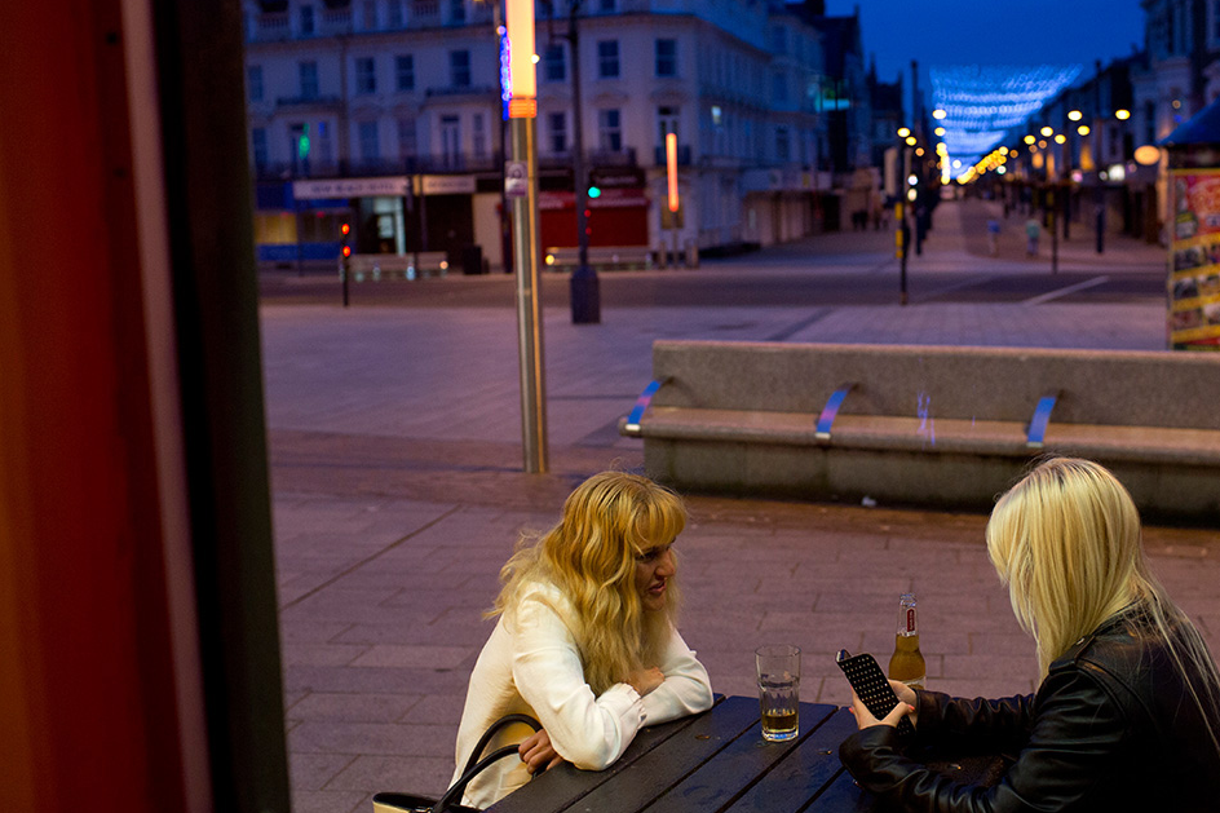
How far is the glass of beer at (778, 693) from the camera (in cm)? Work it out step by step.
Edges: (778, 644), (778, 742)
Physical size ≈ 21.8 cm
Apparent size = 742 − 644 = 98 px
Focal length ≈ 1390 px
Depth = focal length × physical size / apparent size = 1390 × 21.8 / 98 = 309.2 cm
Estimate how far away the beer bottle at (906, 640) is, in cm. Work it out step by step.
Edges: (913, 594), (898, 681)
Physical size ≈ 22.9 cm
Apparent size = √((913 − 898)² + (681 − 594)²) = 88 px
Depth = focal length × physical size / apparent size = 1390 × 22.9 / 88 = 361.7 cm
